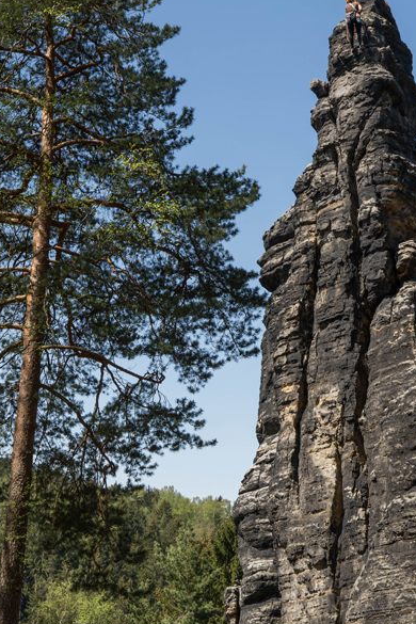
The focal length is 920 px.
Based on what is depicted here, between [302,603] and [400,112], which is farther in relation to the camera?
[400,112]

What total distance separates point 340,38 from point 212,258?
16260mm

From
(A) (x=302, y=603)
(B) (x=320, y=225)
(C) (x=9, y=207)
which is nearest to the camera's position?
(C) (x=9, y=207)

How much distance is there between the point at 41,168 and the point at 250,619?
15.3m

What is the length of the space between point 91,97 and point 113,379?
4.72 metres

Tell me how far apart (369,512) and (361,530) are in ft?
1.60

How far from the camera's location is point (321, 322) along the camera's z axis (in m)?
26.1

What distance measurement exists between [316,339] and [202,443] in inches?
445

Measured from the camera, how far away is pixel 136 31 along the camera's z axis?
649 inches

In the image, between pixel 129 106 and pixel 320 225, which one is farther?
pixel 320 225

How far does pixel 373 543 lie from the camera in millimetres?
21112

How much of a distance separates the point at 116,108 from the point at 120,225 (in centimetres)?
297

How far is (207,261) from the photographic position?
15721 millimetres

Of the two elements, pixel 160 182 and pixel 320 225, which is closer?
pixel 160 182

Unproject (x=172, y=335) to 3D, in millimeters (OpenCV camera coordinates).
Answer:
(-594, 397, 15309)

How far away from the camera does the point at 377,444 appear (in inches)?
891

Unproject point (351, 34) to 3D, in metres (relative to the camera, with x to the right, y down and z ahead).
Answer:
(4.40, -8.47, 29.12)

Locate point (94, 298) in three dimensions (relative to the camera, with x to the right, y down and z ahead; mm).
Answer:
(-1829, -215, 14849)

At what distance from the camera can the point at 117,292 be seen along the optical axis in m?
14.7

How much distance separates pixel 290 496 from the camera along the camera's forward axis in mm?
24353

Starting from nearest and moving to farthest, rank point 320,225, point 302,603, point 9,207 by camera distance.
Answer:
point 9,207
point 302,603
point 320,225

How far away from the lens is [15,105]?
15.4 metres

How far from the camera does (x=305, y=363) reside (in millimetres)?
26187
